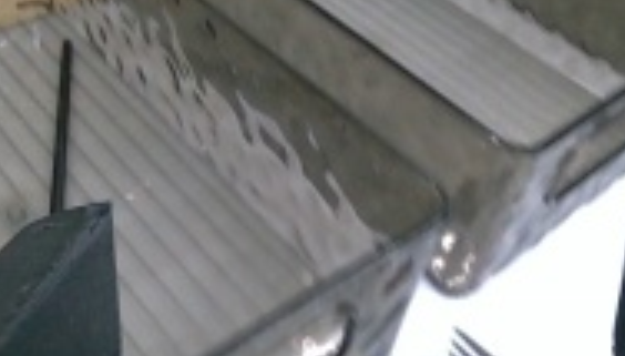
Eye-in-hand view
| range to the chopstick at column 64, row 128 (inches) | 11.8 |
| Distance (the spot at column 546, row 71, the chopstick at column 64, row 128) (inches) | 9.2 |
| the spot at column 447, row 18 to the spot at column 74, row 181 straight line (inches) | 8.5 |
